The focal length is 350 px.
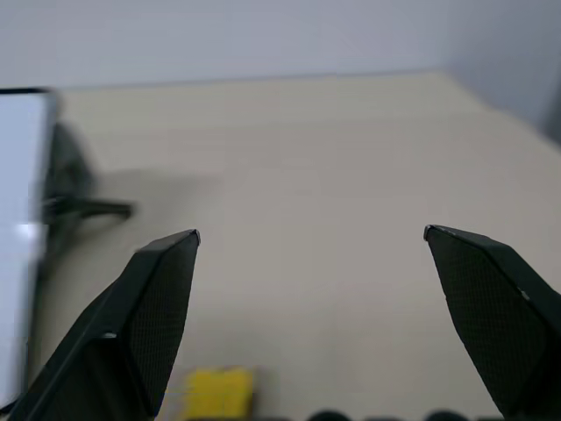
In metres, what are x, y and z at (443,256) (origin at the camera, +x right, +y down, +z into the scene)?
(0.046, 0.013, 0.094)

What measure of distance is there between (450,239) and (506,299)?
0.077ft

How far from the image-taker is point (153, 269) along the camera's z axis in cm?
7.2

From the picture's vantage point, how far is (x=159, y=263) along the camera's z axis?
7.4 centimetres

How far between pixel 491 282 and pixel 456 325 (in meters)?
0.023

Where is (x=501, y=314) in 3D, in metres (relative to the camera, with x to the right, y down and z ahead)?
(0.046, 0.021, 0.070)

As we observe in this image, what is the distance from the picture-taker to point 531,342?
6.3cm

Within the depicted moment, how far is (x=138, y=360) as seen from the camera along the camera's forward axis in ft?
0.208

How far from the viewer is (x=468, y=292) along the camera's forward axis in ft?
0.271

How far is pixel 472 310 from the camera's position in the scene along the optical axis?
0.267 feet

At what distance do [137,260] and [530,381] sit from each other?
0.081 metres

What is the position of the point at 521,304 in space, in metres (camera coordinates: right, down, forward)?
(0.046, 0.018, 0.064)

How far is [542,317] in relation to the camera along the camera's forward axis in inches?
2.38

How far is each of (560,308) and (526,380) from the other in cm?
1.5

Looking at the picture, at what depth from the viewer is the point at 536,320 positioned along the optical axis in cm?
6.2

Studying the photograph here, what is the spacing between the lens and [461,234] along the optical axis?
0.289 ft

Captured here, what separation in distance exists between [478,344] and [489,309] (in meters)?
0.010
